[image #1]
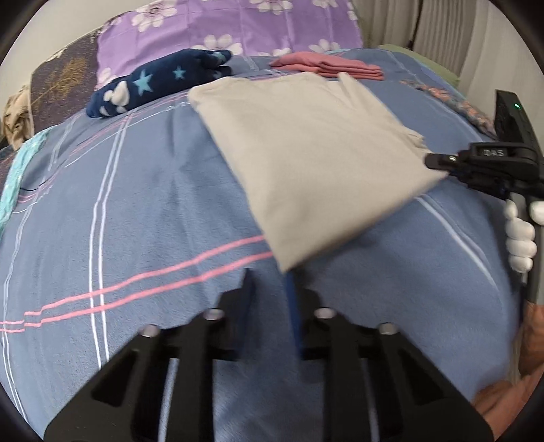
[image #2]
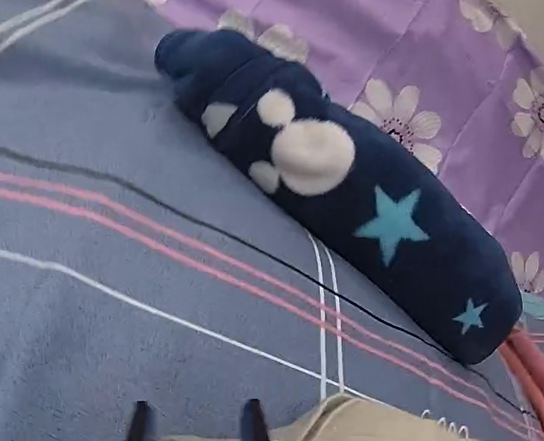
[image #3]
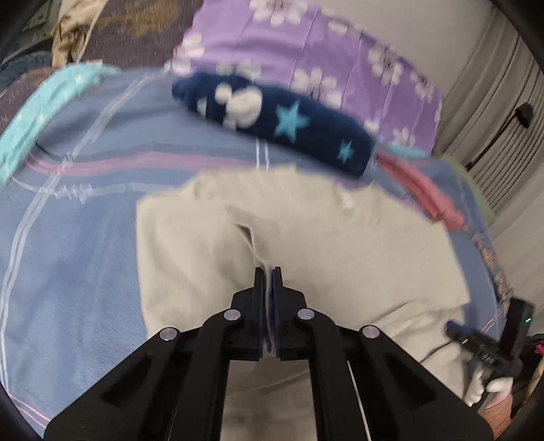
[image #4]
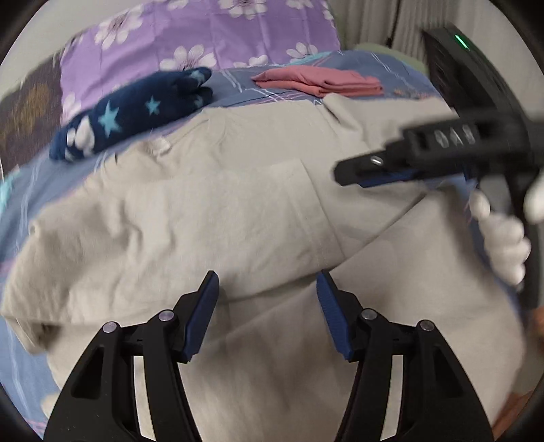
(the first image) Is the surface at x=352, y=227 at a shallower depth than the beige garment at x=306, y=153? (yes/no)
Yes
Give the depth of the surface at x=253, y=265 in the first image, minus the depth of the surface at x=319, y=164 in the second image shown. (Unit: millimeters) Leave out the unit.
-205
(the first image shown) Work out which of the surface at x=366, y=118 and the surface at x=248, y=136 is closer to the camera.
surface at x=248, y=136
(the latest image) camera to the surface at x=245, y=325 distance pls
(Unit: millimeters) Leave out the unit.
113
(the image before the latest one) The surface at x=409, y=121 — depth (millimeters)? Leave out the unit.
880
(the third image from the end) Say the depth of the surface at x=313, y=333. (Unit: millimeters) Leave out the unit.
247
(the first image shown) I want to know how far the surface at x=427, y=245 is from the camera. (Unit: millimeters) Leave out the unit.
132
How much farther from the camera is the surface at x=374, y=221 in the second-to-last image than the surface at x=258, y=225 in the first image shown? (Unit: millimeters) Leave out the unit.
123
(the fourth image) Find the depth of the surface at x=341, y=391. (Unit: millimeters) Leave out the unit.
92
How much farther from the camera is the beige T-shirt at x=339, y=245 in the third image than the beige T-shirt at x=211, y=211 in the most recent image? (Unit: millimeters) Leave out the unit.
45
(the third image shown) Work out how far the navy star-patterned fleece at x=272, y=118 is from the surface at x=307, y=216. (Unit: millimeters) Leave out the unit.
170
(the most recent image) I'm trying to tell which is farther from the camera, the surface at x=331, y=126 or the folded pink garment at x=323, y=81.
folded pink garment at x=323, y=81
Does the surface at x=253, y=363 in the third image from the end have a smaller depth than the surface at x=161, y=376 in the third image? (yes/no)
No
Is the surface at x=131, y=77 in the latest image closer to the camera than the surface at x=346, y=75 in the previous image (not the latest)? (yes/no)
Yes
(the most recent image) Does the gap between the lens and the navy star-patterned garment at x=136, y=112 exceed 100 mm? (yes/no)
Yes
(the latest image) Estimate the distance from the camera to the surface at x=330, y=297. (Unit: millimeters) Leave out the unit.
93
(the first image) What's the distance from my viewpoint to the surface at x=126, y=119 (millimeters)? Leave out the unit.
284
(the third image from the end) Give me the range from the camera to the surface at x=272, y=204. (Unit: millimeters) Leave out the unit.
344
